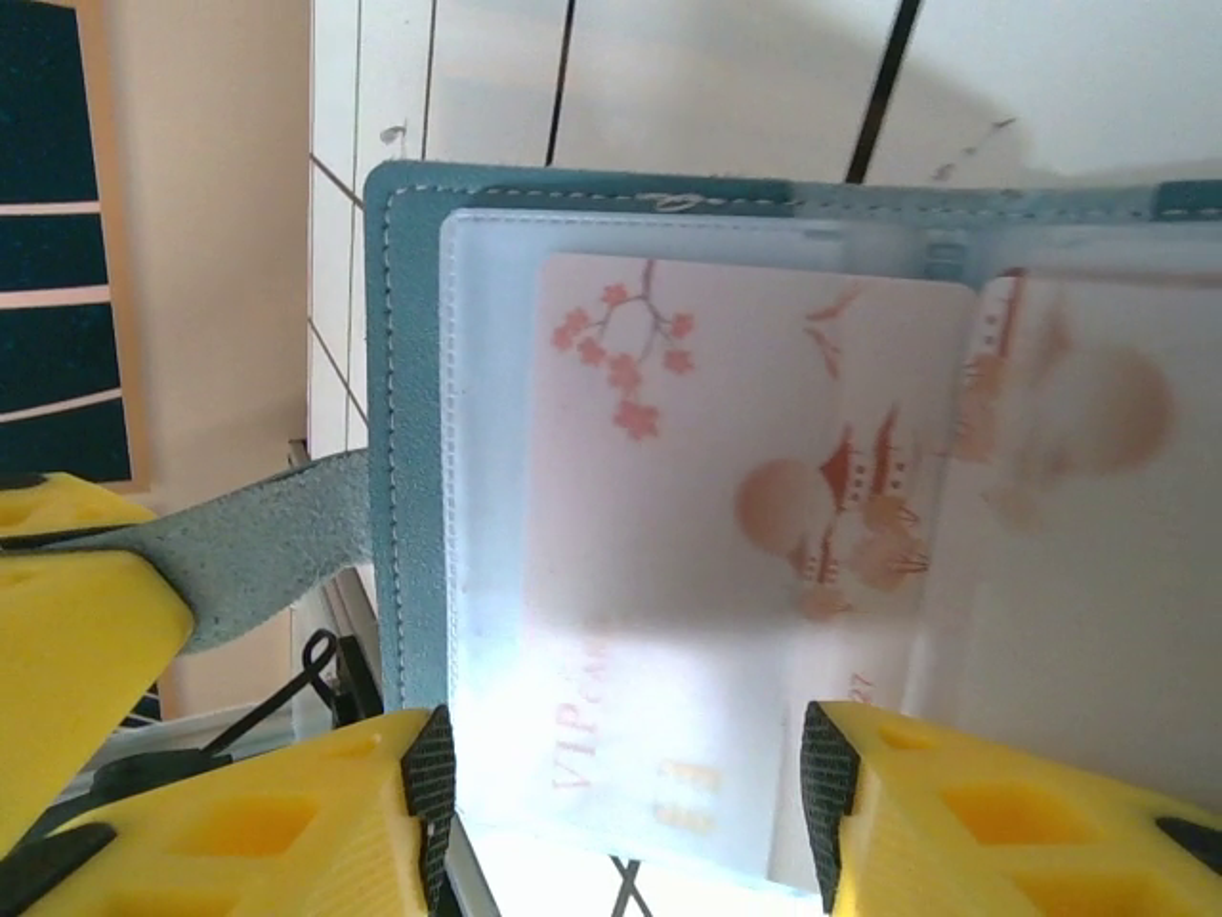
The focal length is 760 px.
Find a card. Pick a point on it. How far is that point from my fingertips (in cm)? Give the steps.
Where the fingertips would meet: pixel (627, 745), depth ≈ 9.3 cm
Card: pixel (739, 425), depth ≈ 9.8 cm
Forward = object depth - fingertip depth = 9.8 - 9.3 = 0.5 cm
Right of the fingertips ≈ 1.5 cm
Down from the fingertips ≈ -4.0 cm
Straight-line distance = sqrt(forward^2 + right^2 + down^2) = sqrt(0.5^2 + 1.5^2 + (-4.0)^2) = 4.3 cm
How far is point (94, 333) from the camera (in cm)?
49.9
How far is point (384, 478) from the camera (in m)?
0.110
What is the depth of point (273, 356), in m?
0.558
